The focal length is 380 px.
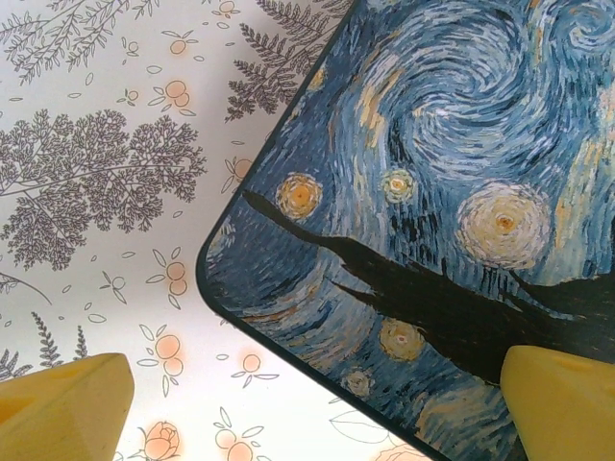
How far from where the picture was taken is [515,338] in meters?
0.09

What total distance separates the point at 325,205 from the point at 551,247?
0.06m

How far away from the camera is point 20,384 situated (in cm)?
7.4

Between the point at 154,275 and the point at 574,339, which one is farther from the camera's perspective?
the point at 154,275

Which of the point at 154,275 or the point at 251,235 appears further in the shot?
the point at 154,275

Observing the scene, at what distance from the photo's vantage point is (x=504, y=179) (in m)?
0.10

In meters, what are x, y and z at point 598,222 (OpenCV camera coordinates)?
(0.073, -0.002, 0.094)

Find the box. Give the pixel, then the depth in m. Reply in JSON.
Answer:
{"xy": [432, 192], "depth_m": 0.100}

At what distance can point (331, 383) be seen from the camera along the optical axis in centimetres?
9.8

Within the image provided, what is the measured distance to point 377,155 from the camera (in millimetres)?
104

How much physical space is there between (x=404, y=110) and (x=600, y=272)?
65 millimetres

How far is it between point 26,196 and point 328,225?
7.52 inches

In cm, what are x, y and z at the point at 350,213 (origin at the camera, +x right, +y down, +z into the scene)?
(1.1, -0.5, 10.2)

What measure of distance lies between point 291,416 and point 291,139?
0.13m

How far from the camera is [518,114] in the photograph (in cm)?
10.0

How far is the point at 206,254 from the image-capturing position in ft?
0.35

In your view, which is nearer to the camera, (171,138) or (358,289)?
(358,289)

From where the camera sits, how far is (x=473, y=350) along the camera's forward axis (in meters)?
0.09
